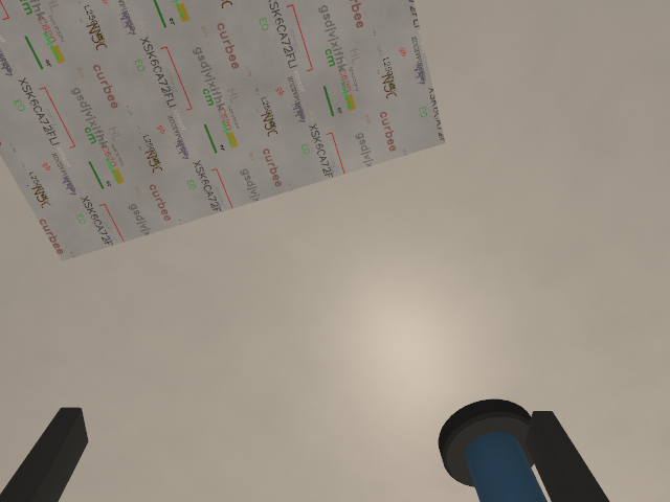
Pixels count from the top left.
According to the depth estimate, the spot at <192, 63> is 37.2cm from the camera.
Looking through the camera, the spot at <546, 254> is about 44.7cm away.
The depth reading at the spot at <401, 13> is 36.7cm.
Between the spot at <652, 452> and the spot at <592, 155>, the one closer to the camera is the spot at <592, 155>.
